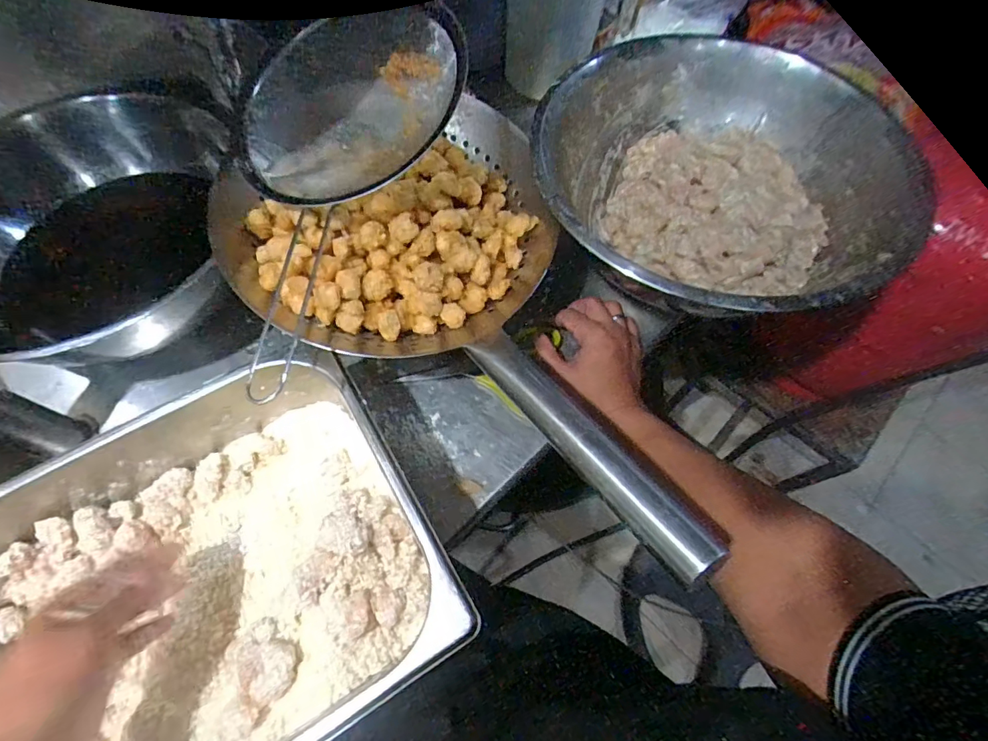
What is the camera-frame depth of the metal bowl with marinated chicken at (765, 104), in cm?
49.5
